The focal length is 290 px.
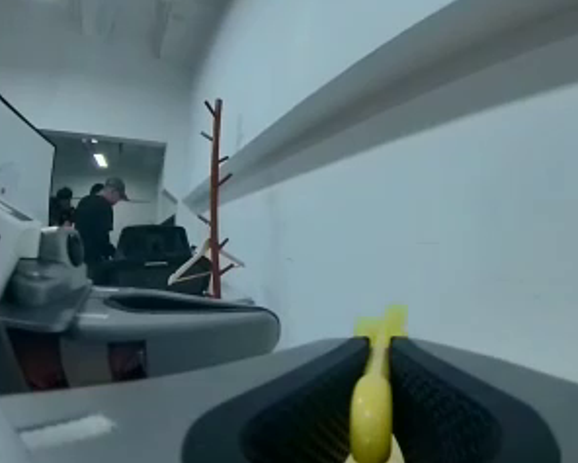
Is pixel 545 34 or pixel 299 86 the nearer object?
pixel 545 34

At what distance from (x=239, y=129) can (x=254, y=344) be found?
135.4cm

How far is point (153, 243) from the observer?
1.310m

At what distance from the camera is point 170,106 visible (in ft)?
10.942

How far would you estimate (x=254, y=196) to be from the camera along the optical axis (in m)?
1.608

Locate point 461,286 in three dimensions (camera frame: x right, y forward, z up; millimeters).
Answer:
(356, 551, -126)

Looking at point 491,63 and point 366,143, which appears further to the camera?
point 366,143

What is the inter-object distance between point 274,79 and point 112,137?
2964mm

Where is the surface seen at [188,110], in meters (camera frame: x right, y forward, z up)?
(-1.158, 3.181, 1.291)

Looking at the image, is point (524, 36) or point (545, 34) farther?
point (524, 36)

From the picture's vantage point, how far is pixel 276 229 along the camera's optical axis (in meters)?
1.366

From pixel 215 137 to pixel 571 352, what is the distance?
143.7 cm

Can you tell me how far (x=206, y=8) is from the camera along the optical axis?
236.2cm

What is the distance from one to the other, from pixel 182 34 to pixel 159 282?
2697 mm

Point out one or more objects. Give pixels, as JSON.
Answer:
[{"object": "brush", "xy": [371, 415]}]

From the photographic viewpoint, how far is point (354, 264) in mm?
878

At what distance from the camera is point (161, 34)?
2807 millimetres

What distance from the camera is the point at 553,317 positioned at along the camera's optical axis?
0.378 metres
